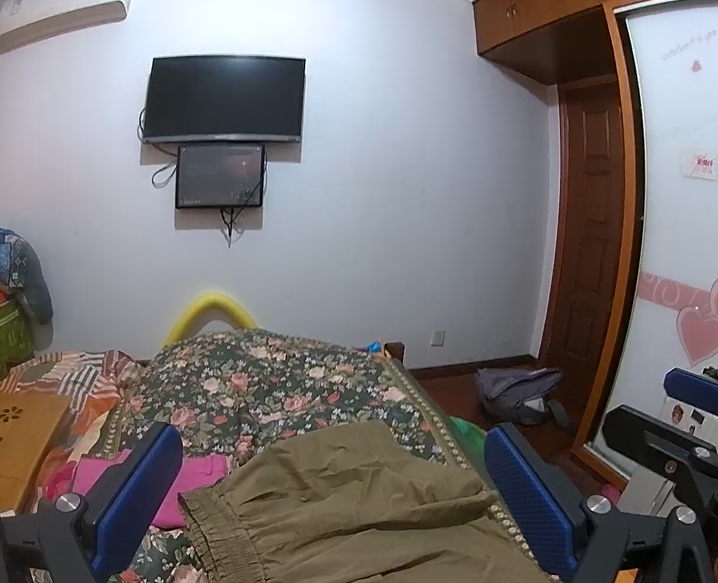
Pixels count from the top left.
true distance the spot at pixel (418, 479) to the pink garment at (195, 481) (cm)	33.7
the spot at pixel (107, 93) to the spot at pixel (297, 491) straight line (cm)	186.0
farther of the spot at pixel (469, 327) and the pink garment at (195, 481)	spot at pixel (469, 327)
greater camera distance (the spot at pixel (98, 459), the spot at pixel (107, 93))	spot at pixel (107, 93)
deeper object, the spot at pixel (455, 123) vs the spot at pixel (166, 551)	spot at pixel (455, 123)
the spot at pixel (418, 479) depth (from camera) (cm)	46.4
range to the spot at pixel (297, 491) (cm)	46.5
